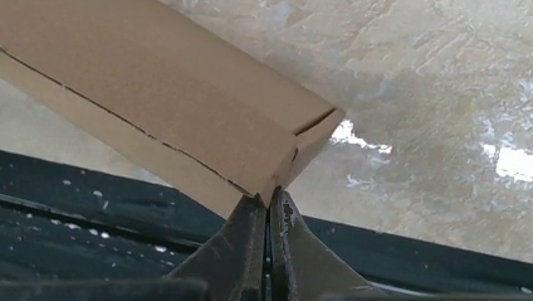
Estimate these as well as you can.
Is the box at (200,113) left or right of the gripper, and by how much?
0.022 m to the left
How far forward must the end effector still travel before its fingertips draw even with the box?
~0.027 m
